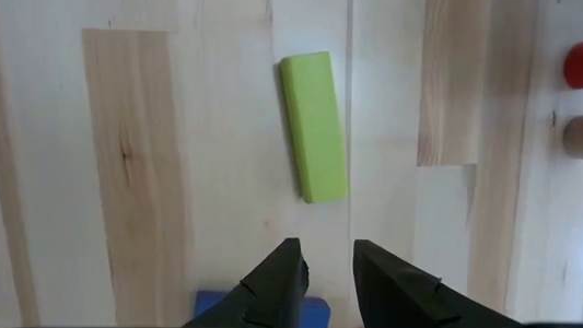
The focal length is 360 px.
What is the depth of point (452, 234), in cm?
23.4
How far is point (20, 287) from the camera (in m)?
0.176
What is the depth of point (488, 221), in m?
0.240
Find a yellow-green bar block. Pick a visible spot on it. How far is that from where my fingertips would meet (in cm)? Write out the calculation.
Where the fingertips would meet: pixel (333, 252), depth ≈ 10.9 cm
Yellow-green bar block: pixel (305, 69), depth ≈ 17.7 cm
Ahead = object depth - fingertip depth = 17.7 - 10.9 = 6.8 cm
Right of the fingertips ≈ -0.7 cm
Down from the fingertips ≈ -7.9 cm
Straight-line distance = √(ahead² + right² + down²) = √(6.8² + (-0.7)² + (-7.9)²) = 10.4 cm
